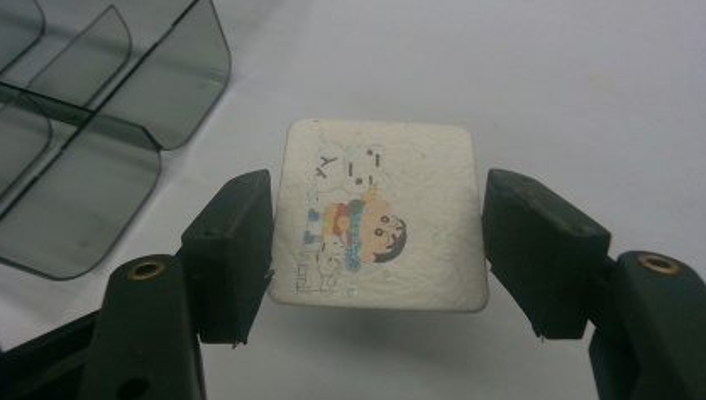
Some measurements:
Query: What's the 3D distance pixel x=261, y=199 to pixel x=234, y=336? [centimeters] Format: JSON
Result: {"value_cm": 3.0}
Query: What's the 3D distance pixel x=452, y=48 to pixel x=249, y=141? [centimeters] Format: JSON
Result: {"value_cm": 11.4}
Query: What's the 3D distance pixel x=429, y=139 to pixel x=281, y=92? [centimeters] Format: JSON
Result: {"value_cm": 10.4}
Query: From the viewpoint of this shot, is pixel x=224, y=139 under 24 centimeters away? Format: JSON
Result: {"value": true}
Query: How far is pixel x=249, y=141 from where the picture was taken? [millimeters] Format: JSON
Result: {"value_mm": 166}
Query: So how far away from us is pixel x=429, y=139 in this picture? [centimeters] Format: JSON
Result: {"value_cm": 9.9}
